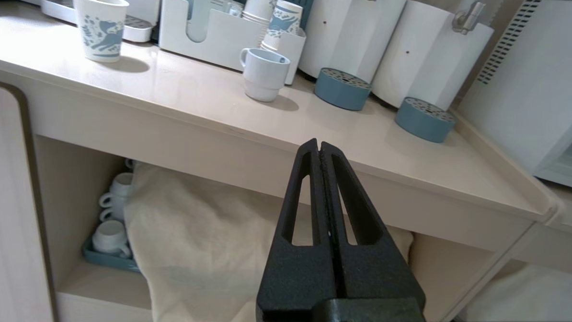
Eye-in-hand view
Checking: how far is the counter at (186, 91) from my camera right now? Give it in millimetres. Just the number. 495
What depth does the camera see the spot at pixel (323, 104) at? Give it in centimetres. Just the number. 64.7
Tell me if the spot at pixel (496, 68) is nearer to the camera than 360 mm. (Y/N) N
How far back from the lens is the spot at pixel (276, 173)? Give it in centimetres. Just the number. 48.6
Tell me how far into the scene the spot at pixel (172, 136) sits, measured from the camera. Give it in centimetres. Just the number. 45.9
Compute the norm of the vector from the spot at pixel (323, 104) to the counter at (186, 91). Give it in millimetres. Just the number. 278
